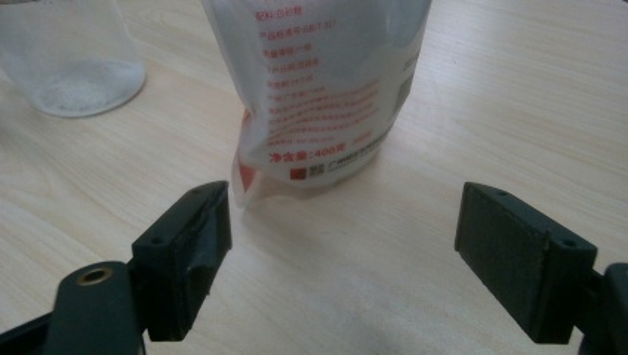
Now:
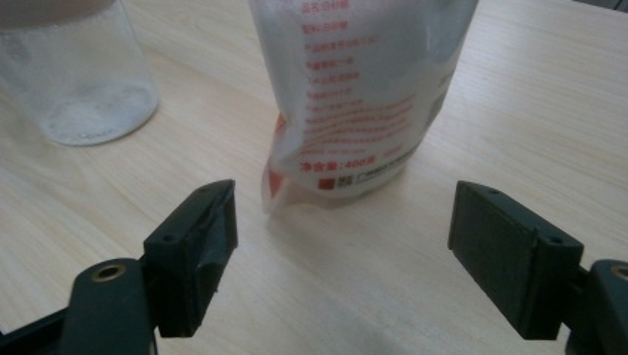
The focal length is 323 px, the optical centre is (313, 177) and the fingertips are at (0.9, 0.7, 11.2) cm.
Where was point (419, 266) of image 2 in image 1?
[395, 250]
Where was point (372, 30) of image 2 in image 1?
[328, 14]
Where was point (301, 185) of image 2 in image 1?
[273, 177]
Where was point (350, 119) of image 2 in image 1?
[315, 106]
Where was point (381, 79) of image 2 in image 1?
[342, 64]
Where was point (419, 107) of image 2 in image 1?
[385, 91]
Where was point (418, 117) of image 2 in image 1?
[385, 102]
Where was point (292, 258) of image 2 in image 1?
[268, 250]
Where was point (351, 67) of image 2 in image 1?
[310, 53]
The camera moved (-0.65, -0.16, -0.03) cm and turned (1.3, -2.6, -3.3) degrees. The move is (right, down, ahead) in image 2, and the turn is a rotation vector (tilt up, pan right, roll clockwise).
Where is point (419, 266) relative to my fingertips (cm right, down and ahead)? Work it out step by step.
In image 1: (395, 250)
Lens distortion: small, but the point shifts too little to triangulate reliably
Estimated depth ≈ 15.8 cm
Right of the camera = (x - centre x) × depth / focal length = (419 - 313) × 15.8 / 323 = 5.2 cm
Down from the camera = (y - centre y) × depth / focal length = (266 - 177) × 15.8 / 323 = 4.4 cm
Offset = (right, down, depth) - fingertips = (5.2, 4.4, 15.8) - (0.9, 0.7, 11.2) = (4.3, 3.7, 4.6) cm
Between the fingers? no
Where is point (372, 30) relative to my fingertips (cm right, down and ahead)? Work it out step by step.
In image 1: (328, 14)
Lens distortion: small
Corrected for the turn = (328, 14) rotated by (-1.3, 2.6, 3.3) degrees = (352, 24)
Shift in x = 352 - 372 = -20 px
Pixels from centre = 352 - 313 = 39 px
Depth = (focal length × move right - pixels from centre × move ahead) / shift = (323 × (-0.65) - 39 × (-0.03)) / (-20) = (-209.95 - (-1.17)) / (-20) = -208.78 / (-20) = 10.4 cm
Right of the camera = (x - centre x) × depth / focal length = (372 - 313) × 10.4 / 323 = 1.9 cm
Down from the camera = (y - centre y) × depth / focal length = (30 - 177) × 10.4 / 323 = -4.7 cm
Offset = (right, down, depth) - fingertips = (1.9, -4.7, 10.4) - (0.9, 0.7, 11.2) = (1.0, -5.4, -0.8) cm
Between the fingers? no
